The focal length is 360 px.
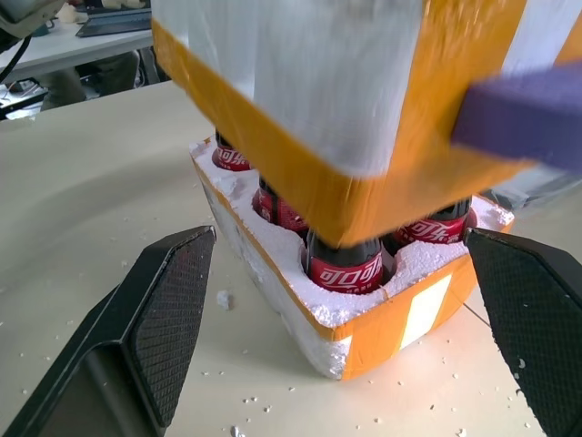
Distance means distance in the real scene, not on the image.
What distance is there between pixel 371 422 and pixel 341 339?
0.087m

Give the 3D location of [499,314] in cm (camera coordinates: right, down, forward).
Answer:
(5.1, 2.3, 8.6)

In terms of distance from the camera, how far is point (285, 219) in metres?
0.285

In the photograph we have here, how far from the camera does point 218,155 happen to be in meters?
0.349

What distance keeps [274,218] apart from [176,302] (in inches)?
8.45

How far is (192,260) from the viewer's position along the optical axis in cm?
8.6

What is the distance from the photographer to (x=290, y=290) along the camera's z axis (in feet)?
0.799

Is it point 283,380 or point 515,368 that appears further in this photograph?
point 283,380

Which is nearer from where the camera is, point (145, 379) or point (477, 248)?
point (145, 379)

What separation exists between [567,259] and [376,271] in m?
0.167

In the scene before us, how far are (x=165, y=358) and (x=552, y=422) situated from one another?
0.243ft

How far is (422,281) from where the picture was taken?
23.5 cm

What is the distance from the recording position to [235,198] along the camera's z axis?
12.29 inches

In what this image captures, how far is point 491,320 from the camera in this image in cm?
8.9

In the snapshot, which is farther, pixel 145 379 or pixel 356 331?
pixel 356 331

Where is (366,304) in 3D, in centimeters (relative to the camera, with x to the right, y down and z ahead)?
(4.9, 5.4, 22.3)

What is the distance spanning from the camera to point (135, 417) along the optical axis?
63mm

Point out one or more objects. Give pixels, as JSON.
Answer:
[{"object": "bottles", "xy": [345, 269]}]
